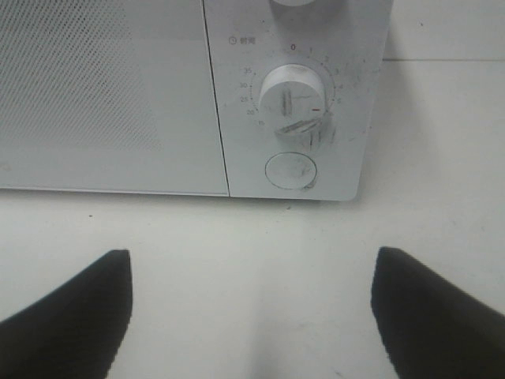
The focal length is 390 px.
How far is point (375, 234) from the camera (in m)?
0.284
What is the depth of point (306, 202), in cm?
31.0
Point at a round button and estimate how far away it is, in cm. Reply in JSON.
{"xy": [288, 170], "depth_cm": 27.0}
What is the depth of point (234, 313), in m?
0.247
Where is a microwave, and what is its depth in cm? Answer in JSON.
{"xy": [213, 98], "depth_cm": 23.7}
